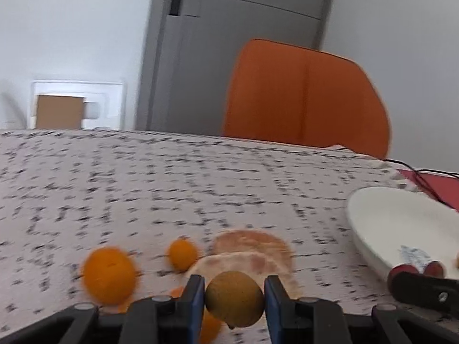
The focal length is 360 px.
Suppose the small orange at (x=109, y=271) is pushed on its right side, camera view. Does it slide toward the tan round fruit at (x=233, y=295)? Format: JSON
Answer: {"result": "no"}
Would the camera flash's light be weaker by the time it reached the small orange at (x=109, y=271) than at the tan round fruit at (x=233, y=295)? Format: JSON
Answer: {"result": "yes"}
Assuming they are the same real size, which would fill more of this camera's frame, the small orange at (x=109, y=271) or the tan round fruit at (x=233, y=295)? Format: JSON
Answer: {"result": "the tan round fruit"}
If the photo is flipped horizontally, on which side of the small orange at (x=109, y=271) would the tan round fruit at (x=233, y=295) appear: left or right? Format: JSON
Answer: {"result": "left"}
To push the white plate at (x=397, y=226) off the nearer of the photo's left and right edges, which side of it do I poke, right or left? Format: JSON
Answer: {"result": "left"}
